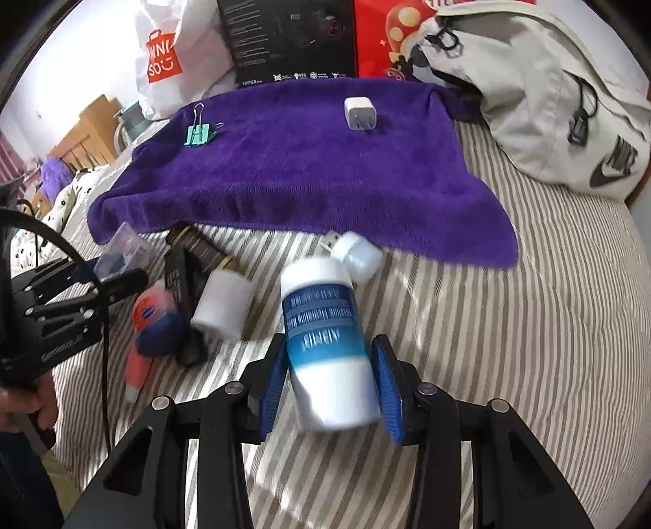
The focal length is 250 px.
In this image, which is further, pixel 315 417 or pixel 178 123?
pixel 178 123

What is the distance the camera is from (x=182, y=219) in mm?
170

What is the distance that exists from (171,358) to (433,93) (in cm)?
32.9

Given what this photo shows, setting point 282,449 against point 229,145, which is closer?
point 282,449

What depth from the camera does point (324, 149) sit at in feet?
0.660

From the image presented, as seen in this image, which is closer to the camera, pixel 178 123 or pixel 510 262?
pixel 510 262

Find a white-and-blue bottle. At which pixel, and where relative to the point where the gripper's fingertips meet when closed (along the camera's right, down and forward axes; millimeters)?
(326,338), offset (-3, -14, -38)

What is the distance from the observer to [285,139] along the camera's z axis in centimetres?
21.7

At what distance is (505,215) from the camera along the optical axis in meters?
0.129

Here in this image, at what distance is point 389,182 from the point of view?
173 millimetres

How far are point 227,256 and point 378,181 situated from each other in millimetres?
120

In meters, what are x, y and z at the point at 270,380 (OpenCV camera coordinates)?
(-0.020, 0.035, 0.078)

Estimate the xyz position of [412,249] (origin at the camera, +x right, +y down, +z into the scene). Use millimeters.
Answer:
(49, -16, 144)

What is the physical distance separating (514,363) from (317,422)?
11.5 centimetres

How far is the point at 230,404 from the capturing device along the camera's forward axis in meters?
0.063

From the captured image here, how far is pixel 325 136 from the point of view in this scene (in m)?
0.213

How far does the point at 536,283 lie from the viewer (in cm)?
13.0

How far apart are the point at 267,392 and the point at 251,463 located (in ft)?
0.227
